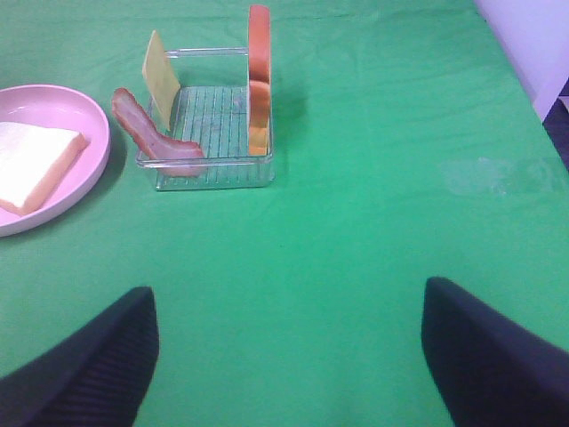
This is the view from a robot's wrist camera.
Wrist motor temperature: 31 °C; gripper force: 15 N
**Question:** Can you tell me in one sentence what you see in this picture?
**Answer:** On a green surface there is a small wire basket holding a few brown, tan and reddish items, next to a pink plate with a flat, pale piece on it, and two dark, blurry gripper fingers show at the bottom.

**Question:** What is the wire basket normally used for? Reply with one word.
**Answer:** Storage

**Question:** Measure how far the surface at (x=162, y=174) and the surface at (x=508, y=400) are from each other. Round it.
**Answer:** 40 cm.

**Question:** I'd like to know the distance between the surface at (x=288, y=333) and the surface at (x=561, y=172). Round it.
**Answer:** 34 cm.

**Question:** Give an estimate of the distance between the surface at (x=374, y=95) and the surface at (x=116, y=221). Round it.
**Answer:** 33 cm.

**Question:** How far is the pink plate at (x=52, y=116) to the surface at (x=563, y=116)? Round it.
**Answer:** 69 cm.

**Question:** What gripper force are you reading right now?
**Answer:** The gripper force is 15 N.

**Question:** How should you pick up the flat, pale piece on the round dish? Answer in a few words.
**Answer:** Grip its edges gently.

